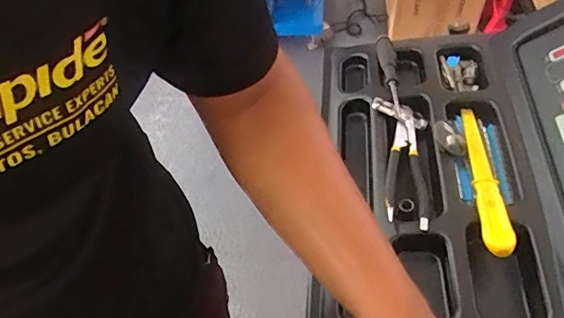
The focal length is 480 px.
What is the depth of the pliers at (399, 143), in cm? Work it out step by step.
Edge pixels: (374, 98), (392, 221)
Physical size across the view ≈ 17.6 cm
Apparent size = √((392 − 374)² + (221 − 98)²) = 124 px
Distance = focal length × physical size / apparent size = 480 × 17.6 / 124 = 68.1 cm
